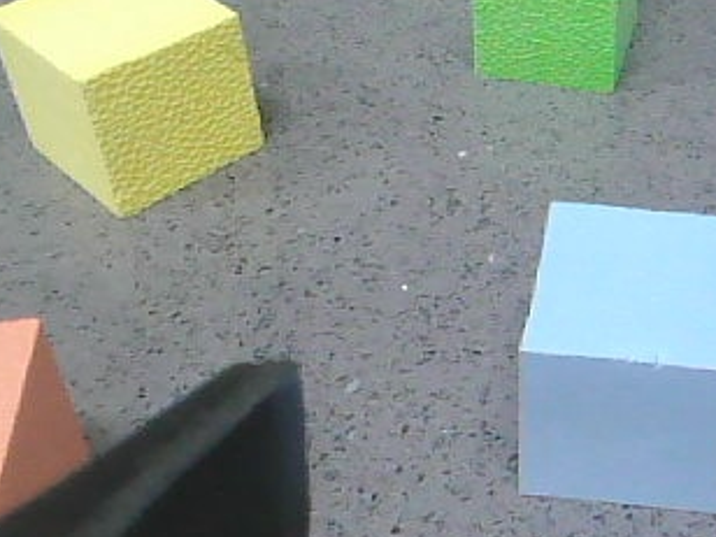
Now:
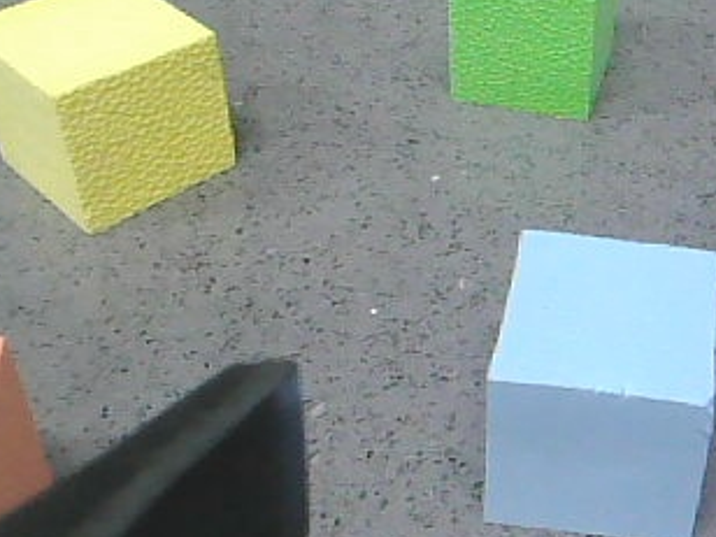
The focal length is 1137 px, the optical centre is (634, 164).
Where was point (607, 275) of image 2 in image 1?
[637, 244]
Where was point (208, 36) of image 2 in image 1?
[231, 17]
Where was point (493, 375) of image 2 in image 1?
[526, 348]
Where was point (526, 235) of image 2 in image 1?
[555, 208]
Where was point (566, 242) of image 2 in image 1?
[595, 214]
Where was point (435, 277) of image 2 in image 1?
[465, 253]
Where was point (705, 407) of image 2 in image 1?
out of view
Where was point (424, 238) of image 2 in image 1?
[452, 214]
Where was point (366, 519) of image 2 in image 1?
[403, 493]
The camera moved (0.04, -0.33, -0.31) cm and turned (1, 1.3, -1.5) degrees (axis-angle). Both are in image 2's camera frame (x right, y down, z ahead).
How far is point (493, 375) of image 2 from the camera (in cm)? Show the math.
Match in image 1: (526, 348)
Lens distortion: small
Without the rotation = (526, 348) rotated by (-1, -1.3, 1.5) degrees = (494, 366)
Parallax in y = 366 - 375 = -9 px, too small to triangulate
Depth by eye ≈ 29.2 cm
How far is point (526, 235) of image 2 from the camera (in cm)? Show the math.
Match in image 1: (555, 208)
Lens distortion: small
Without the rotation = (555, 208) rotated by (-1, -1.3, 1.5) degrees = (528, 226)
Parallax in y = 226 - 235 = -9 px, too small to triangulate
Depth by eye ≈ 33.5 cm
